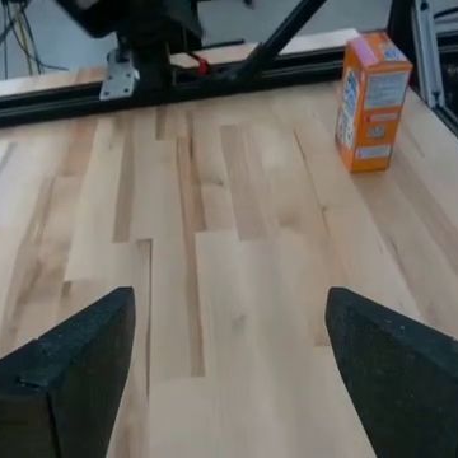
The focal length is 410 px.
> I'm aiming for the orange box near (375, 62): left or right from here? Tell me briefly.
right
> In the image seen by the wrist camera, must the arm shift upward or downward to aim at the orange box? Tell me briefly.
Up, toward the orange box.
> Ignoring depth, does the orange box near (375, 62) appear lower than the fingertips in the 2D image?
No.
